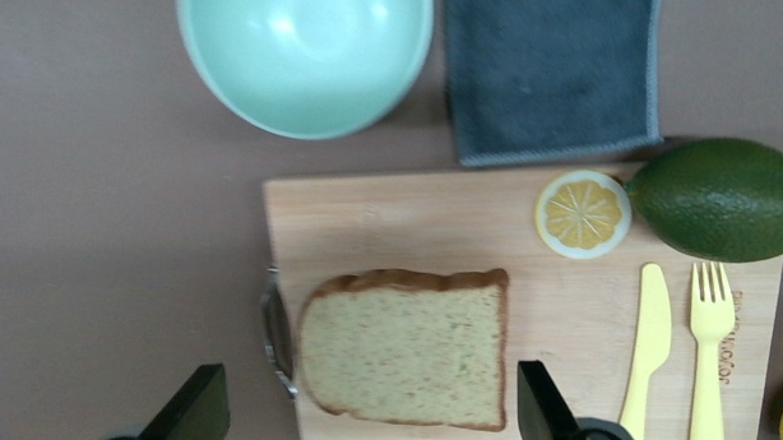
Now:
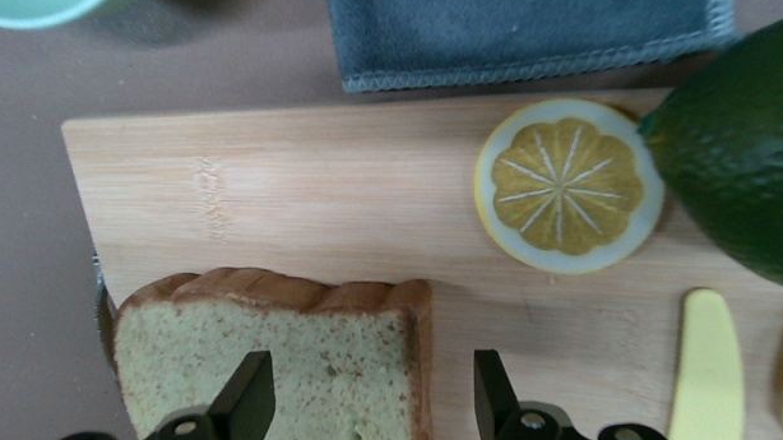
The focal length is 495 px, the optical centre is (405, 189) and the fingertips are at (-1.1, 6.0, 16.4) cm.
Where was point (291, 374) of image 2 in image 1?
[426, 330]
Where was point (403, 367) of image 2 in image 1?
[497, 318]
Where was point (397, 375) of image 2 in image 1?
[493, 323]
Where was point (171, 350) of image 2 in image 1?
[344, 323]
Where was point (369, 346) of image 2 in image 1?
[477, 307]
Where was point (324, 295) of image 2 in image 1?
[447, 281]
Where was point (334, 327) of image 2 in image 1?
[457, 298]
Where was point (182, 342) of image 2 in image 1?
[353, 317]
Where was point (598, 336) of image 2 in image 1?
[598, 293]
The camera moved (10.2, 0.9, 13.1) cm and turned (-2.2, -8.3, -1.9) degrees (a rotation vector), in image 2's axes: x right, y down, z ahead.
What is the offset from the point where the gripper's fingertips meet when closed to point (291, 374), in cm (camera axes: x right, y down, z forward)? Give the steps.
Same point in image 1: (426, 330)
Lens distortion: small
Corrected for the turn = (426, 330) rotated by (2.2, 8.3, 1.9) degrees = (494, 314)
Parallax in x = 494 - 291 = 203 px
Pixels from centre = 494 - 405 = 89 px
Depth = (focal length * move right - pixels from centre * move ahead) / parallax = (495 * 10.2 - 89 * 13.1) / 203 = (5049 - 1165.9) / 203 = 3883.1 / 203 = 19.1 cm
Right of the camera = (x - centre x) * depth / focal length = (291 - 405) * 19.1 / 495 = -4.4 cm
Down from the camera = (y - centre y) * depth / focal length = (374 - 189) * 19.1 / 495 = 7.1 cm
Offset = (right, down, depth) - fingertips = (-4.4, 7.1, 19.1) - (-1.1, 6.0, 16.4) = (-3.3, 1.1, 2.7) cm
Is that point where the fingertips would close? no
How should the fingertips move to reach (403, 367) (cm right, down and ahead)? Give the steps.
Same point in image 1: (497, 318)
Lens distortion: small
Corrected for the turn = (497, 318) rotated by (2.2, 8.3, 1.9) degrees = (568, 307)
Parallax in x = 568 - 403 = 165 px
Pixels from centre = 568 - 405 = 163 px
Depth = (focal length * move right - pixels from centre * move ahead) / parallax = (495 * 10.2 - 163 * 13.1) / 165 = (5049 - 2135.3) / 165 = 2913.7 / 165 = 17.7 cm
Right of the camera = (x - centre x) * depth / focal length = (403 - 405) * 17.7 / 495 = -0.1 cm
Down from the camera = (y - centre y) * depth / focal length = (367 - 189) * 17.7 / 495 = 6.4 cm
Offset = (right, down, depth) - fingertips = (-0.1, 6.4, 17.7) - (-1.1, 6.0, 16.4) = (1.0, 0.4, 1.3) cm
Is that point where the fingertips would close? maybe
